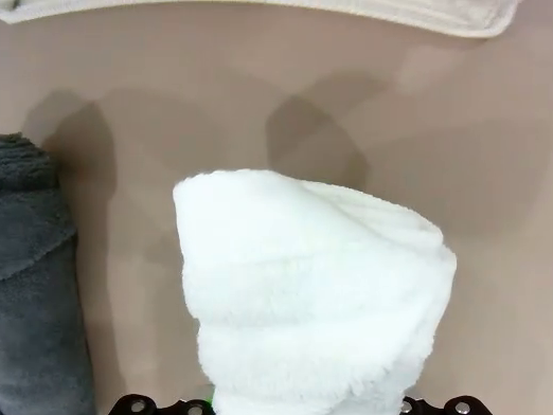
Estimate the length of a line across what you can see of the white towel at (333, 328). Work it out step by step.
Real span ≈ 6.0 cm
Edge pixels: (199, 331), (435, 326)
Span in the image = √((435 - 199)² + (331 - 326)²) = 236 px
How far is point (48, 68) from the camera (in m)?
0.15
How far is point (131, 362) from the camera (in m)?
0.21
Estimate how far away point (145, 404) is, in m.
0.10
